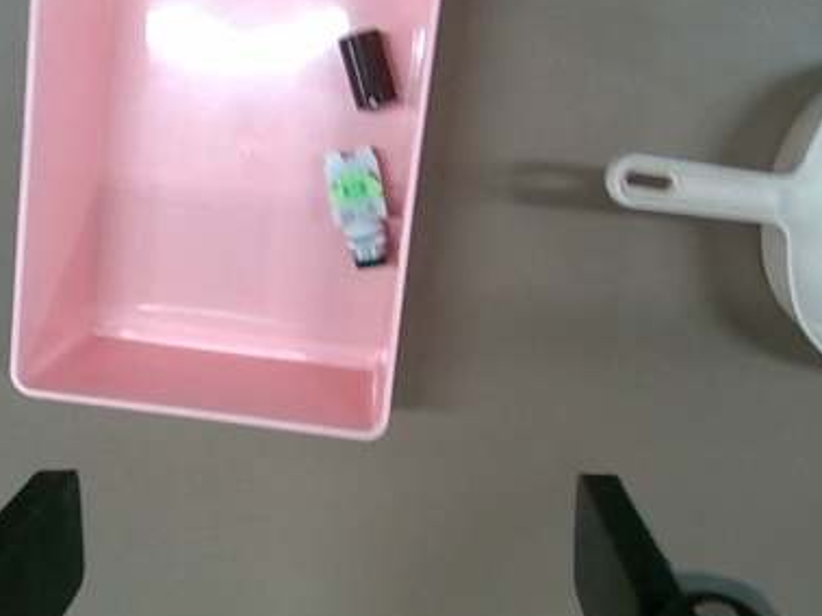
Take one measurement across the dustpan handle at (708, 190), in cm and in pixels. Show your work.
Physical span: about 10.9 cm
Edge pixels: (605, 177), (777, 200)
Apparent span = sqrt((777 - 605)^2 + (200 - 177)^2) = 174 px
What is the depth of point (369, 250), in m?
0.59
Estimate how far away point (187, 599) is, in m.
0.65
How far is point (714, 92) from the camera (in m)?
0.58
